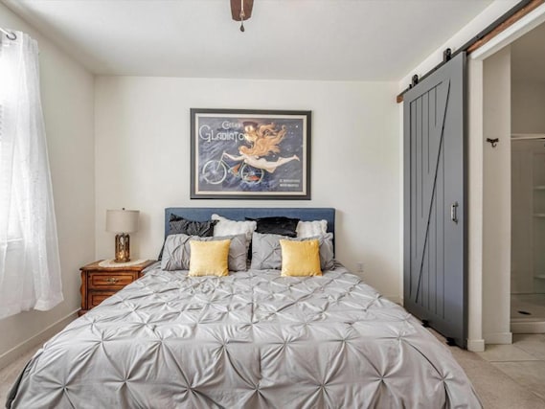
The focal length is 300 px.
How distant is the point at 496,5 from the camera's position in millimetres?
2203

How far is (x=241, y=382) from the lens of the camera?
4.46ft

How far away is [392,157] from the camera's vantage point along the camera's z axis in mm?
3650

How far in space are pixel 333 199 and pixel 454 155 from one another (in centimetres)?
136

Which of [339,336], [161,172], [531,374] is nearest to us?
[339,336]

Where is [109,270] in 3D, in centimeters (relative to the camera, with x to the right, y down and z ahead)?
(-163, 66, 295)

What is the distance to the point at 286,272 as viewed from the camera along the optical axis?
2.61m

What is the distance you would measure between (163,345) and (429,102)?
119 inches

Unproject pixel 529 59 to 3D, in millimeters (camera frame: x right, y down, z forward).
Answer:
(2714, -1531, 3203)

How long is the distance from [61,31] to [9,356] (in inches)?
104

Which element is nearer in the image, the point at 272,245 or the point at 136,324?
the point at 136,324

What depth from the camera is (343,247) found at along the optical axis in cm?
361

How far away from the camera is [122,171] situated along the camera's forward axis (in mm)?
3436

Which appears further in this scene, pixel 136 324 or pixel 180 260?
pixel 180 260

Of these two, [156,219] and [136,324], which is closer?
[136,324]

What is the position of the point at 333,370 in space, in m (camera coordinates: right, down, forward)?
(0.28, 0.76, 1.38)

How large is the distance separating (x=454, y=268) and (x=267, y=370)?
6.46 ft

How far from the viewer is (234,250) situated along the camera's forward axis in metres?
2.81

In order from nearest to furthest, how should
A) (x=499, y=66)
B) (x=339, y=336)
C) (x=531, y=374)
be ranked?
(x=339, y=336) → (x=531, y=374) → (x=499, y=66)

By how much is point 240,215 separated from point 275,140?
0.97 metres

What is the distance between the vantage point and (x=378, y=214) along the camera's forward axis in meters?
3.64

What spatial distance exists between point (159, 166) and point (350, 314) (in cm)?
271

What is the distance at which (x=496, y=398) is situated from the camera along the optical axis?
6.23ft
